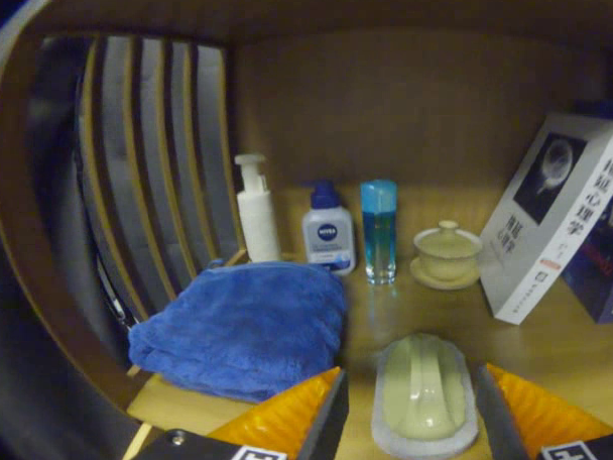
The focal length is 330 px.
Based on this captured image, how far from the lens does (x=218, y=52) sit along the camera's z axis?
38.3cm

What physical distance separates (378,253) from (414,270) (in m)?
0.054

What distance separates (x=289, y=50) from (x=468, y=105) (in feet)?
0.840

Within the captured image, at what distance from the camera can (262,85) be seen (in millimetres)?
423

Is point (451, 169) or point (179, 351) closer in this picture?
point (179, 351)

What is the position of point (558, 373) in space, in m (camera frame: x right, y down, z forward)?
(0.209, 0.147, 0.200)

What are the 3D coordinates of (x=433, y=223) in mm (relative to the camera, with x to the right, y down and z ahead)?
(176, -12, 440)

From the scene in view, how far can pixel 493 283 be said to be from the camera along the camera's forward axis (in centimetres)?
31.3

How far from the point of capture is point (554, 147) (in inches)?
11.12

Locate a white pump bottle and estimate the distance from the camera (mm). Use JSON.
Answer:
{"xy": [255, 207], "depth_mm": 416}

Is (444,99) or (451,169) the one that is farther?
(451,169)

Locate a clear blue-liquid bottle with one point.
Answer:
[379, 228]

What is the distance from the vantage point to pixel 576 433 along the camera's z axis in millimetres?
53

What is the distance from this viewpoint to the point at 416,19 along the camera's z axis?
11.90 inches

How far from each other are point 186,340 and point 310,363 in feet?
0.353

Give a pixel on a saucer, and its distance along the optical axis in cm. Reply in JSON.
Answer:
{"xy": [450, 284], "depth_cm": 35.2}

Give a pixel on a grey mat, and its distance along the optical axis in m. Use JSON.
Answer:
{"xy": [425, 450], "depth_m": 0.155}

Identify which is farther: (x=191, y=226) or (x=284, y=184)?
(x=284, y=184)

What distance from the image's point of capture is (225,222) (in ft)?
1.505

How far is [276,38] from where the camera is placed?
0.387 m

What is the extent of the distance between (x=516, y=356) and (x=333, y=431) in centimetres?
23.2
